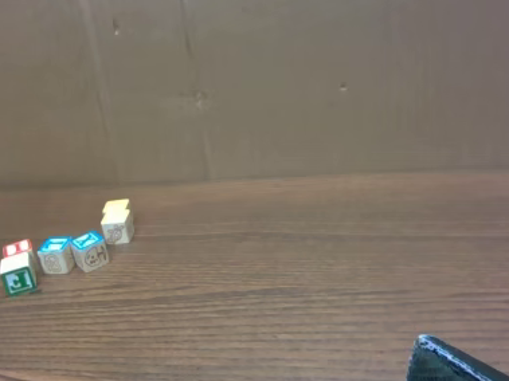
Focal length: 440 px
Please say whether the block at (89, 243) lies to the right of the robot's hand.

No

Tool tip moves 770 mm along its heading. Still short of the block at (89, 243) afterwards?

No

